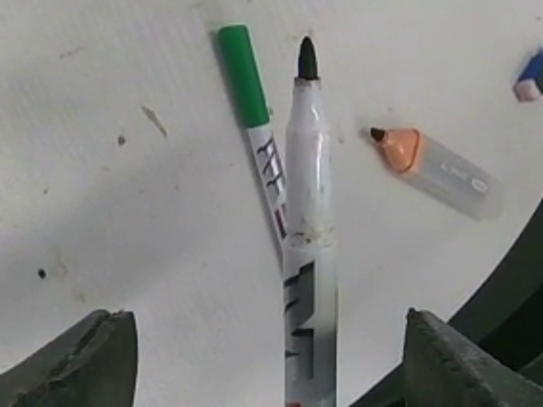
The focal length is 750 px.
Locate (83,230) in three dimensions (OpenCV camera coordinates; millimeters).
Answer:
(-69, 10, 273)

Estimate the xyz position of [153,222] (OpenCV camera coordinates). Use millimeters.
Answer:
(-46, 8, 291)

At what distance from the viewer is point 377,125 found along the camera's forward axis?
36.6 cm

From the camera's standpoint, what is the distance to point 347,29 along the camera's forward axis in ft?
1.156

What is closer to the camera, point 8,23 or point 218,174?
point 8,23

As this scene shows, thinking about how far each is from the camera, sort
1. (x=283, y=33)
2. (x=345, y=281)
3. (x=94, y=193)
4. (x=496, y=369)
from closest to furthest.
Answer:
(x=496, y=369)
(x=94, y=193)
(x=283, y=33)
(x=345, y=281)

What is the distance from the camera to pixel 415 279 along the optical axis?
384 millimetres

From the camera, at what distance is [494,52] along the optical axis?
1.383 feet

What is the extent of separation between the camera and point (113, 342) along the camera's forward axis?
0.127m

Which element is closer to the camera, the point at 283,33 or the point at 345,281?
the point at 283,33

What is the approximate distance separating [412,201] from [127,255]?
0.526 feet

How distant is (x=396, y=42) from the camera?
1.223ft

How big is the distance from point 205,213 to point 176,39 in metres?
0.070

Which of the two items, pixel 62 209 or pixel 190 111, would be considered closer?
pixel 62 209

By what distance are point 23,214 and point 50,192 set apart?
0.041ft

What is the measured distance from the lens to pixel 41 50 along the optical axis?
0.863ft

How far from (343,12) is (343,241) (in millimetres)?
106

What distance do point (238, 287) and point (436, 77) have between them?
0.528 ft

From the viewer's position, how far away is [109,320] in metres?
0.133

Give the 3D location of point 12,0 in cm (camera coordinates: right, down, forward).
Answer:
(-8.8, -6.9, 25.7)

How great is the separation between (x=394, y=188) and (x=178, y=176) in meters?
0.123

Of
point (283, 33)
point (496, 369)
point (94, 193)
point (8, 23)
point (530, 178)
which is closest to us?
point (496, 369)

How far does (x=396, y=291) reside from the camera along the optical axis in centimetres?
37.5
